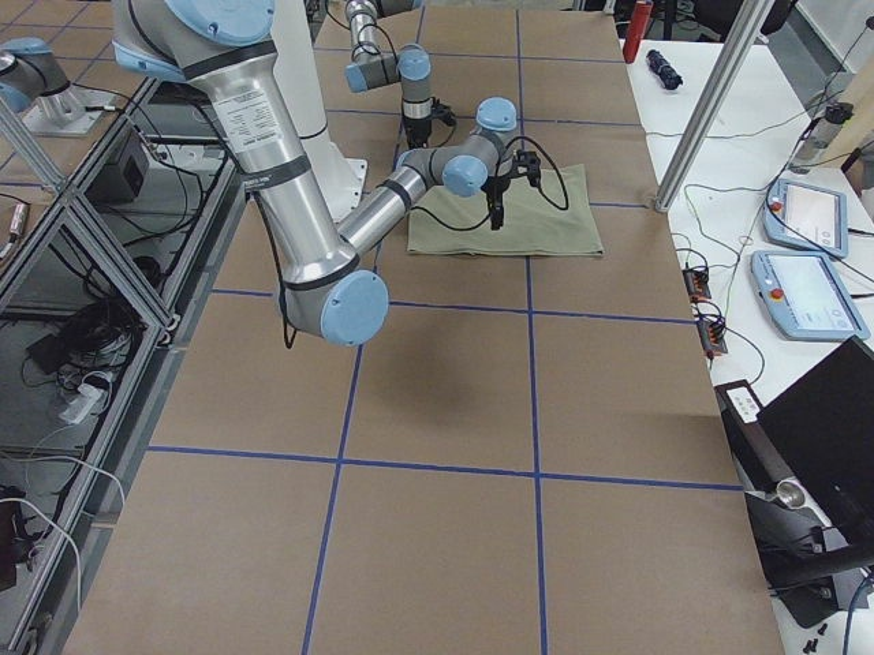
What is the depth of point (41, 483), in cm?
170.9
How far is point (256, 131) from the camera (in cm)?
62.3
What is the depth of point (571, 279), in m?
1.301
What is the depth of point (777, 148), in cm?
177.7
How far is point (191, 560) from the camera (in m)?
0.917
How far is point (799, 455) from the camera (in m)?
0.939
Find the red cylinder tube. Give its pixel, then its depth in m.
(638, 25), 1.985 m
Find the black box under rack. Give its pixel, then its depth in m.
(119, 180), 2.404 m
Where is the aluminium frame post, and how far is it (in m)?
(749, 22), 1.015 m
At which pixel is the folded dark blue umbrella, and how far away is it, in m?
(657, 63), 2.035 m
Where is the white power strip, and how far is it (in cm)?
(86, 396), 184.6 cm
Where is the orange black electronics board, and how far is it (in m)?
(712, 329), 1.281 m
